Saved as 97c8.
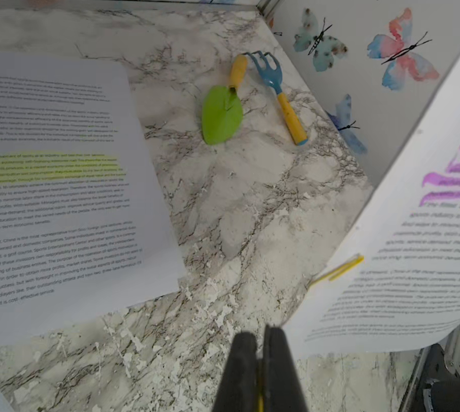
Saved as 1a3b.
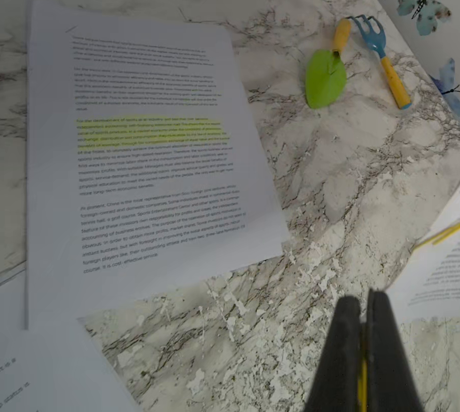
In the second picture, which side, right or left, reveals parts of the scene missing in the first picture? left
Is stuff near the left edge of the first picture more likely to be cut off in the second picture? no
